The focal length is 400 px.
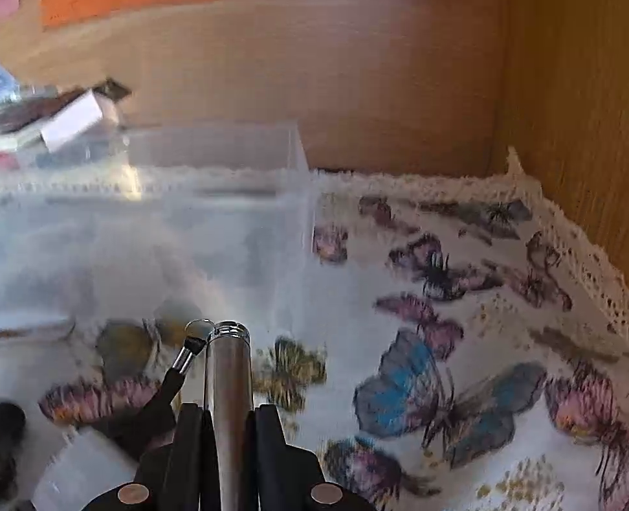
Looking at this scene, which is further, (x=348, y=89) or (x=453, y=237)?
(x=348, y=89)

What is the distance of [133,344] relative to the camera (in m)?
0.184

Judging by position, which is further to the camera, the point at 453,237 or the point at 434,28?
the point at 434,28

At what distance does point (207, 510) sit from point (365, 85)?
0.427 metres

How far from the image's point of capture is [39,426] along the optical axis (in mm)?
133

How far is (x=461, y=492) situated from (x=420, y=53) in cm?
41.8

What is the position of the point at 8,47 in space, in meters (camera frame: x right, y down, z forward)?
(-0.346, -0.282, 0.337)

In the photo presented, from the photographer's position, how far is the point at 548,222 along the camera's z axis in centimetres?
31.7

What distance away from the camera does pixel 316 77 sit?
16.05 inches

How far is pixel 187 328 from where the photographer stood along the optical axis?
0.197 m

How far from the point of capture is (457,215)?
0.353m

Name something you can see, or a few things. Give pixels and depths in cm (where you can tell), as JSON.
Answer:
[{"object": "clear plastic bin", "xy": [131, 236]}, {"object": "silver metal tube", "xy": [228, 462], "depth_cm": 8.8}]

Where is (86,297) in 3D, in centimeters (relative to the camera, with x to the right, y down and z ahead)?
(-12.6, 2.1, 19.5)

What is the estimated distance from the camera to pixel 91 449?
96 millimetres

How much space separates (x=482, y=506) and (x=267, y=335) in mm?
133

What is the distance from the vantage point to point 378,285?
0.819ft

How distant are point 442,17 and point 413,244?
0.906 ft

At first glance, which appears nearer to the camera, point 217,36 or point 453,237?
point 453,237
